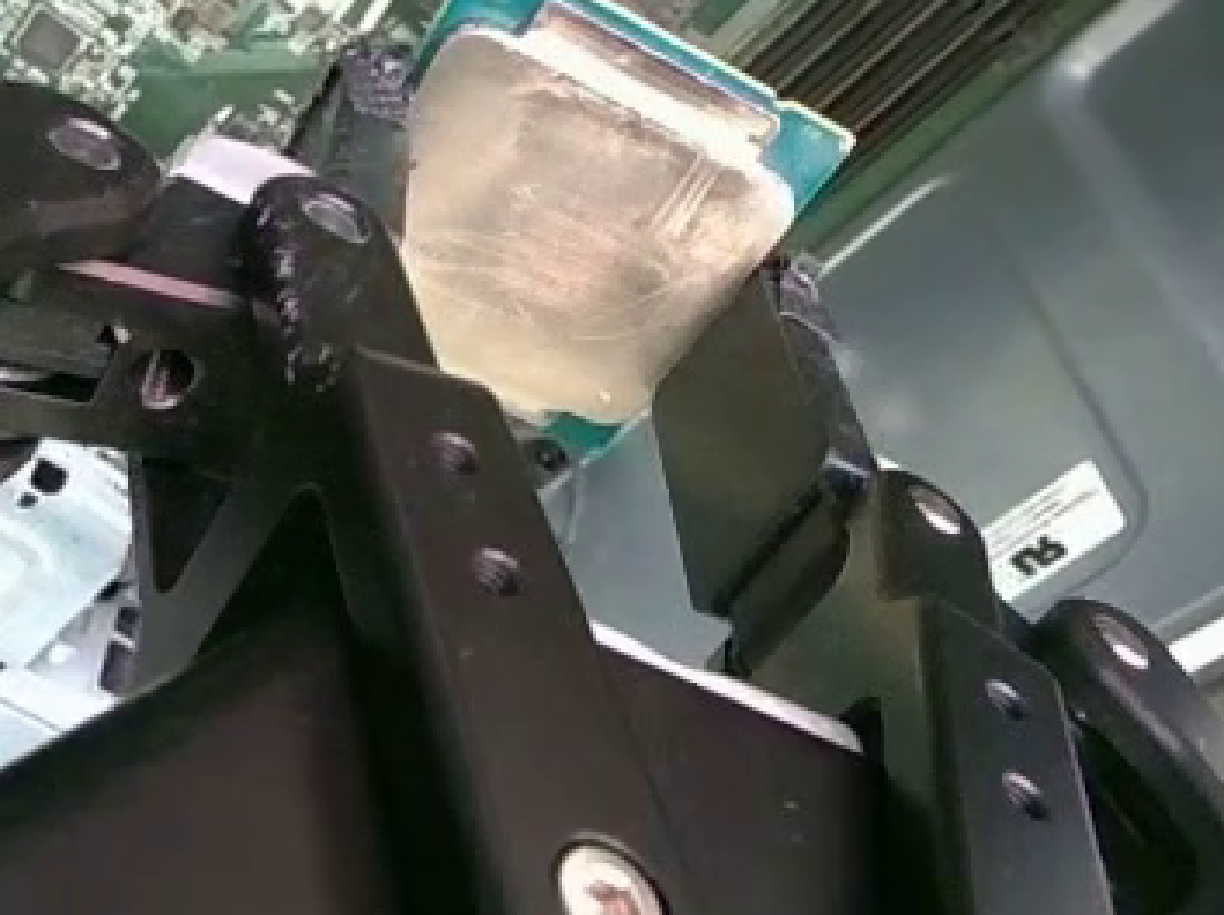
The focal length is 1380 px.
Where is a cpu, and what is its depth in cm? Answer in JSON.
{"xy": [587, 223], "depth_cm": 14.6}
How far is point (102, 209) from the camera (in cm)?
10.0
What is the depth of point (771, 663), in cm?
11.6
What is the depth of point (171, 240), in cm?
11.0
